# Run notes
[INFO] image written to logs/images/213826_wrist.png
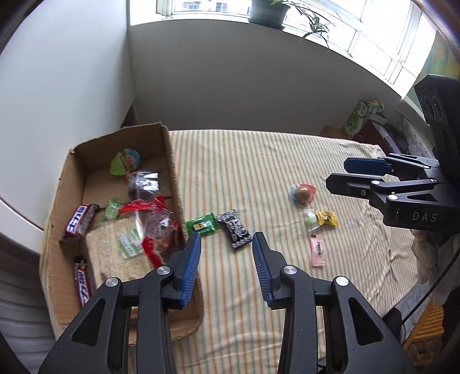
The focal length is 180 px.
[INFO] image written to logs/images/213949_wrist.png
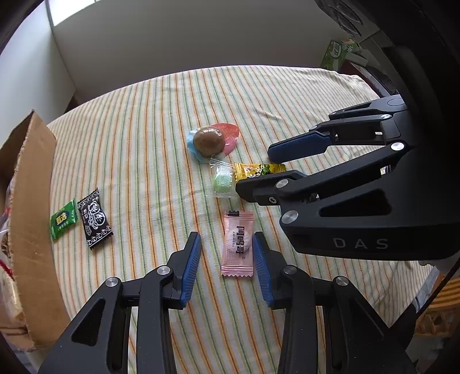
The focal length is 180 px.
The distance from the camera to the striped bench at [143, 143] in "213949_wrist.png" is 15.3 cm.
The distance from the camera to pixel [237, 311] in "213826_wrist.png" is 16.8 cm.
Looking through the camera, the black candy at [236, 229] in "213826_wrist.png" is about 21.7 cm away.
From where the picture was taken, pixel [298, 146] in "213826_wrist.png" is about 32.7 cm away.
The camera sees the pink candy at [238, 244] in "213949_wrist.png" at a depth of 12.1 cm.
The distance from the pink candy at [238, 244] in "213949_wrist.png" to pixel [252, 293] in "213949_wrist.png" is 3.8 cm.
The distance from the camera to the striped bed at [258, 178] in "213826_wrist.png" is 27.2 cm.
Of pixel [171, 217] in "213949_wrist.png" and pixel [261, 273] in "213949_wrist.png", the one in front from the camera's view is pixel [261, 273] in "213949_wrist.png".
